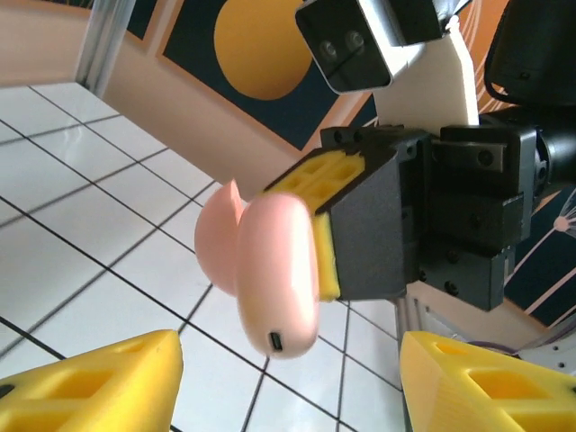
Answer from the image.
depth from camera for pixel <370, 260>

Maybe 13.1 cm.

Which is further off, pixel <236, 29> or pixel <491, 364>?

The farther one is pixel <236, 29>.

What's the z-distance of pixel <127, 43> from the camera?

It's about 64.6 cm away.

Ranking pixel <428, 405> and pixel <16, 349> by distance from the camera, which comes out farther?

The more distant is pixel <16, 349>.

Along the viewing direction, how far away is pixel <111, 177>?

Its depth is about 48.2 cm.

dist pixel <127, 43> to pixel <111, 177>?

My estimate is 31.5 cm.

Using depth, how far is pixel <491, 364> from pixel <370, 260>?

Best guess: 6.3 cm.

